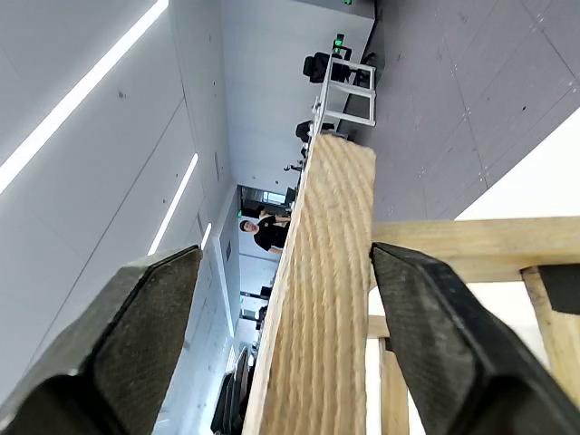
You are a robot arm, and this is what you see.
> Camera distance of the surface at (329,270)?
0.094 metres
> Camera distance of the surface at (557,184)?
0.258 metres
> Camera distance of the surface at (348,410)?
0.076 metres
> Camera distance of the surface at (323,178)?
0.111 metres
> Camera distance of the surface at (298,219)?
0.104 metres
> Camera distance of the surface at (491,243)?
0.126 metres
